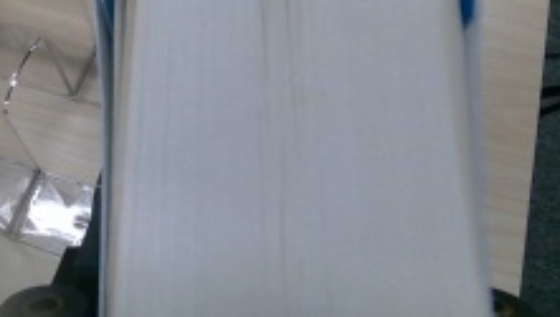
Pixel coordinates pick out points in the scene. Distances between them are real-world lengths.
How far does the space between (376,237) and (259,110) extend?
0.022 metres

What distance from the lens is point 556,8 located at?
4.489 ft

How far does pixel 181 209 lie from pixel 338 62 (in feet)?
0.095

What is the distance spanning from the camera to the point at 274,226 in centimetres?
6.9

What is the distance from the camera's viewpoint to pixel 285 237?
69 mm

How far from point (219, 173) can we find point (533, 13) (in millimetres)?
406

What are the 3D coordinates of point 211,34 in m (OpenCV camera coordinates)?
(-0.010, -0.017, 0.076)

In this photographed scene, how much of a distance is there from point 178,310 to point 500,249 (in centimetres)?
31.1

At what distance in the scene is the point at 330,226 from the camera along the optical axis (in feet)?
0.230

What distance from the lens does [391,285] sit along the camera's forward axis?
6.9 cm

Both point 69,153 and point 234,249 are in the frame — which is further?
point 69,153

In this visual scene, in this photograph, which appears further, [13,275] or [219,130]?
[13,275]

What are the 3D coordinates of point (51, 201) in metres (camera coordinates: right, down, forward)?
(-0.139, 0.026, 0.318)

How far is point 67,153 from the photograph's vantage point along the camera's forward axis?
1.091ft

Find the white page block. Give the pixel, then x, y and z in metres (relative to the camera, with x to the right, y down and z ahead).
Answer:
[292, 183], at (0.001, 0.003, 0.071)

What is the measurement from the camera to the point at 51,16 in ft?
0.934

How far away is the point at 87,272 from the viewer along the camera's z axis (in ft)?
0.281

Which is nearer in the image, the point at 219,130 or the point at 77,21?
the point at 219,130
